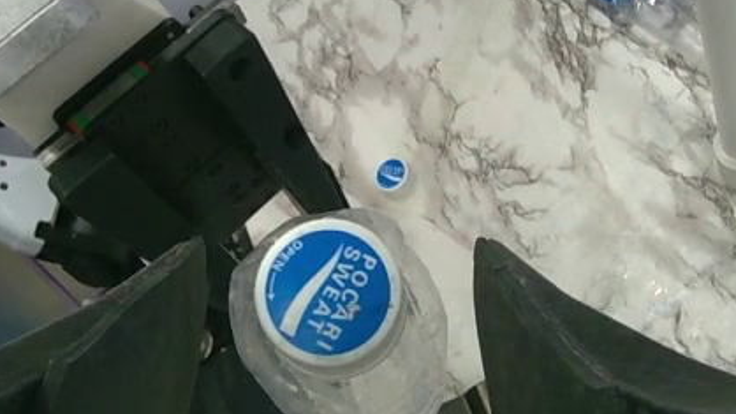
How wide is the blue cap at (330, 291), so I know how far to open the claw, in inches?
1.1 inches.

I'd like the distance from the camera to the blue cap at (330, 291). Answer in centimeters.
13.2 centimeters.

